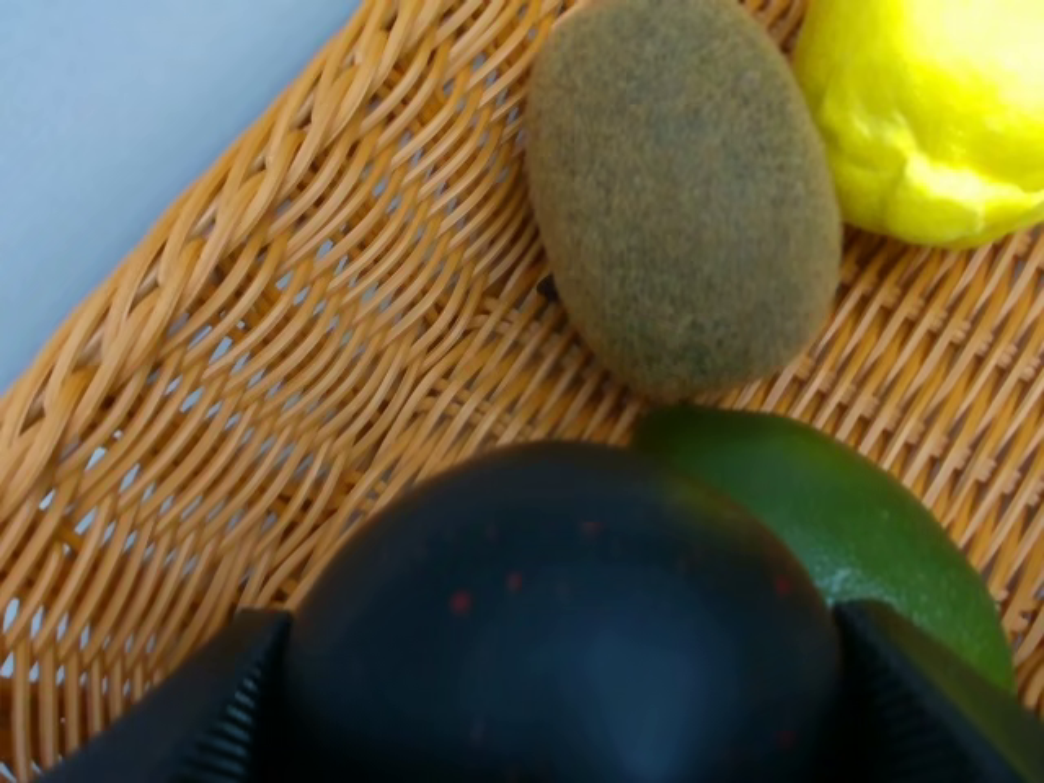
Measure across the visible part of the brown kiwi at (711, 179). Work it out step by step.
Actual span ≈ 5.2 cm
Opposite edges: (540, 230), (823, 146)
Apparent span = sqrt((823 - 540)^2 + (230 - 146)^2) = 295 px
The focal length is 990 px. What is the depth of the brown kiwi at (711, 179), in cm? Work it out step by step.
Depth = focal length * actual span / apparent span = 990 * 5.2 / 295 = 17.5 cm
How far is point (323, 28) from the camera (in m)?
0.233
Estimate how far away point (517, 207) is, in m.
0.208
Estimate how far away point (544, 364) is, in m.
0.204
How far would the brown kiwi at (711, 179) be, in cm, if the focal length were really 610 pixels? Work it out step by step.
Depth = focal length * actual span / apparent span = 610 * 5.2 / 295 = 10.8 cm
